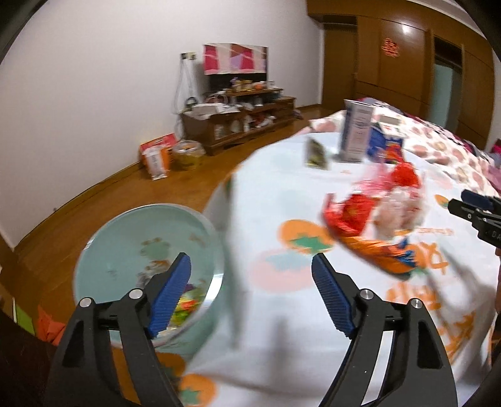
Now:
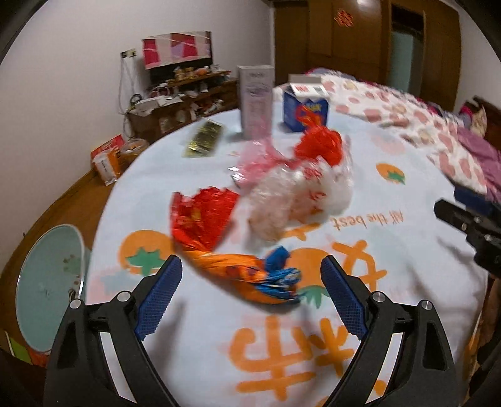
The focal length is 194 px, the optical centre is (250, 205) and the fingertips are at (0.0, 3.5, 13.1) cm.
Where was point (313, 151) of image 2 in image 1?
[404, 180]
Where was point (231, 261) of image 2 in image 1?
[382, 243]
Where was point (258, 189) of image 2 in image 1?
[390, 200]
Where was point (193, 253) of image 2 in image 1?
[352, 238]
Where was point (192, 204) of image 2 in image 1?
[349, 204]
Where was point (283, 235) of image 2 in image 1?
[394, 234]
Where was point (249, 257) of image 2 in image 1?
[387, 243]
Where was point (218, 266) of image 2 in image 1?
[374, 247]
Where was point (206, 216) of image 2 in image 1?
[358, 214]
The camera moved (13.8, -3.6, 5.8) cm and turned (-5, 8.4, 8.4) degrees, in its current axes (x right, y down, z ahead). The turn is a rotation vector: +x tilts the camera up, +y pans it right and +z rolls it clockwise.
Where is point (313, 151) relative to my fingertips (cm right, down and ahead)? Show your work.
Match in image 1: (404, 180)
Lens distortion: too large to triangulate
Depth by eye ≈ 23.3 cm
Right of the camera ≈ 8.1 cm
Down from the camera ≈ -7.0 cm
From the fingertips = (right, down, depth) - fingertips = (8.1, -7.0, 23.3) - (0.0, 3.5, 13.1) = (8.1, -10.5, 10.2) cm
Would closing now pinch that exact spot? no
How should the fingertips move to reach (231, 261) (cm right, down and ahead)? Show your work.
Match in image 1: (382, 243)
Lens distortion: too large to triangulate
Depth by eye ≈ 14.1 cm
Right of the camera ≈ -1.5 cm
Down from the camera ≈ 4.2 cm
From the fingertips = (right, down, depth) - fingertips = (-1.5, 4.2, 14.1) - (0.0, 3.5, 13.1) = (-1.5, 0.7, 1.0) cm
Would closing now pinch that exact spot? maybe
